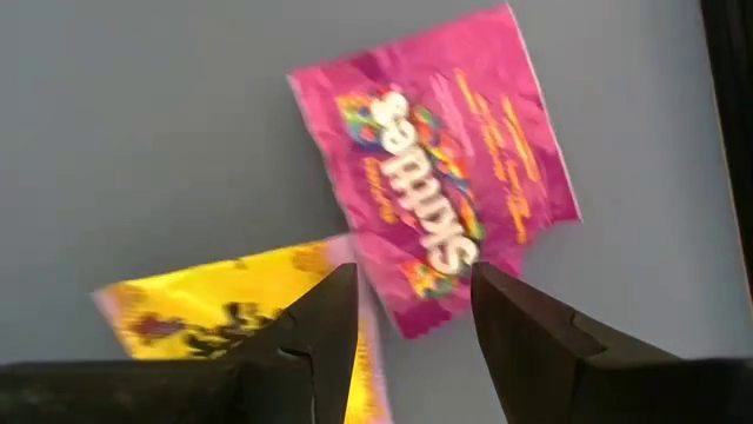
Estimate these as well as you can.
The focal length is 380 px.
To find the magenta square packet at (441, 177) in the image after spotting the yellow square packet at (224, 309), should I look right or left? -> Right.
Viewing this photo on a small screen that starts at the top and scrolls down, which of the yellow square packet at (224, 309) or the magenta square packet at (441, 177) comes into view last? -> The yellow square packet.
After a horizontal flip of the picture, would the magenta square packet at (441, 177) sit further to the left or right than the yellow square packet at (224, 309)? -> Left.
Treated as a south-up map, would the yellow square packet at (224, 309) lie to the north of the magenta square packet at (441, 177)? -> Yes.
